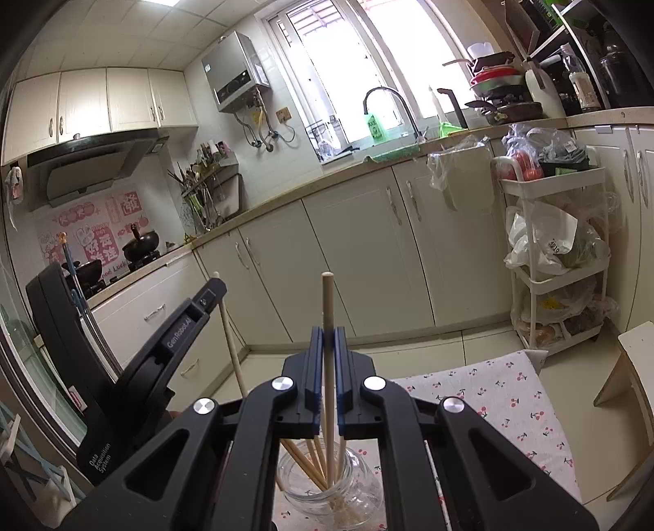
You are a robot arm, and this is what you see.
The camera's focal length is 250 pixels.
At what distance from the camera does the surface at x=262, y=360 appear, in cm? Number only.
139.1
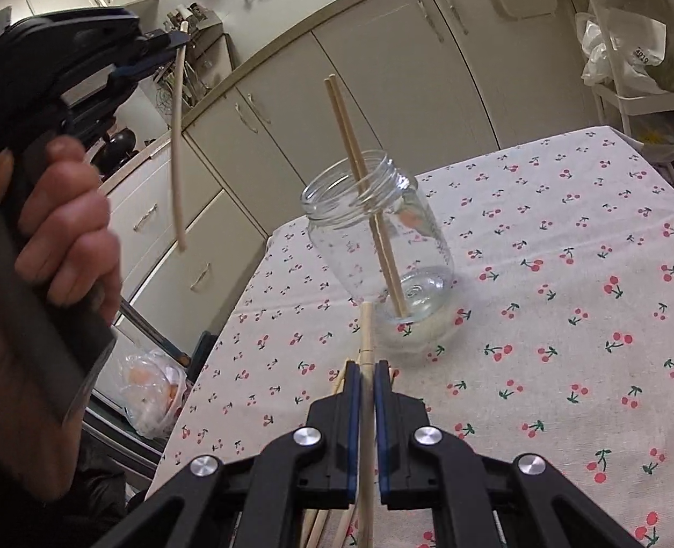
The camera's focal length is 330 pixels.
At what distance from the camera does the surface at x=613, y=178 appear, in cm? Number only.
21.7
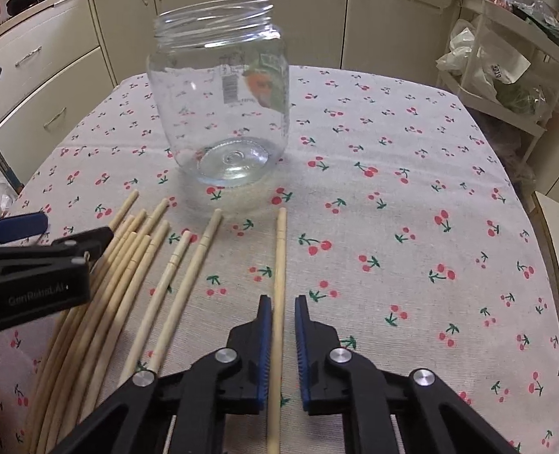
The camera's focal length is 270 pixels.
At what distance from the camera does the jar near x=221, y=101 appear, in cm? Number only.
12.8
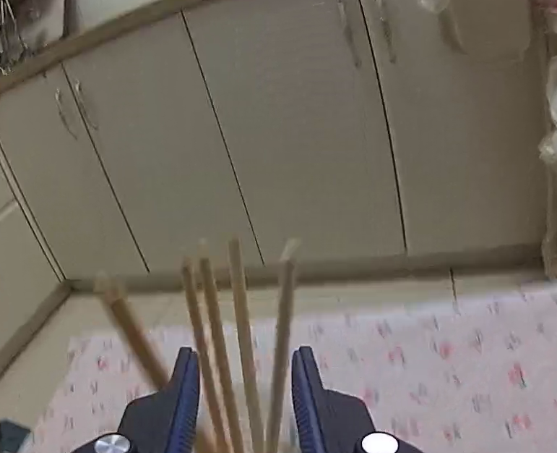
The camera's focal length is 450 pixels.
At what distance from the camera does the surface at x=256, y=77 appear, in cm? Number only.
92.5
